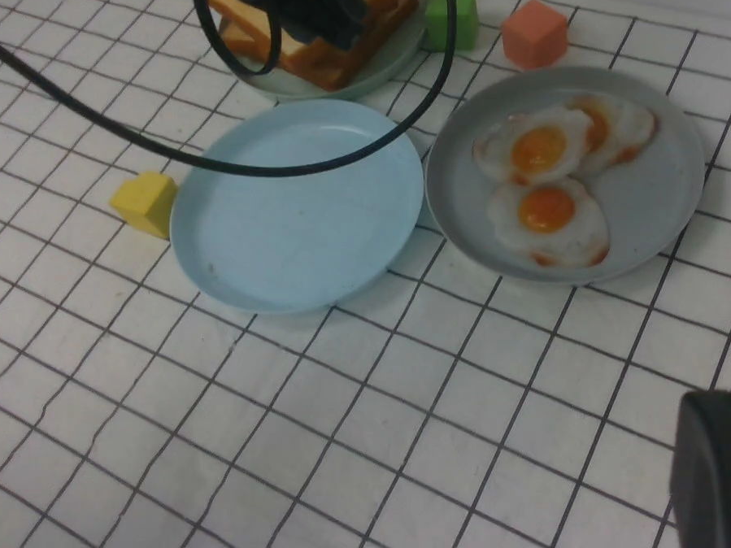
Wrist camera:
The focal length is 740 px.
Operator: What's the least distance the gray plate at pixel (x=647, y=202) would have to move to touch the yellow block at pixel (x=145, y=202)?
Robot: roughly 7.4 inches
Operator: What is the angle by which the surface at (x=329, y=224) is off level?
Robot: roughly 0 degrees
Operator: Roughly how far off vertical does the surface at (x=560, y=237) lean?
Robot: roughly 89 degrees
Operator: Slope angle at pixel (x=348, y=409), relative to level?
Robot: roughly 0 degrees
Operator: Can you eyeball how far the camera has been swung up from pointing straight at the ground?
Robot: roughly 34 degrees
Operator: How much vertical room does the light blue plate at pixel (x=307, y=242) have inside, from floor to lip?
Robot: roughly 0.6 inches
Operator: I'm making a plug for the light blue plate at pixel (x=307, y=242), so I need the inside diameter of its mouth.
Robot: roughly 6.8 inches
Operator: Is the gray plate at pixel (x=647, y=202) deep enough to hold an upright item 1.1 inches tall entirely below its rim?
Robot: no
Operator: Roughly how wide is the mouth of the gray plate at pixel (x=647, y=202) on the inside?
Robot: roughly 6.8 inches
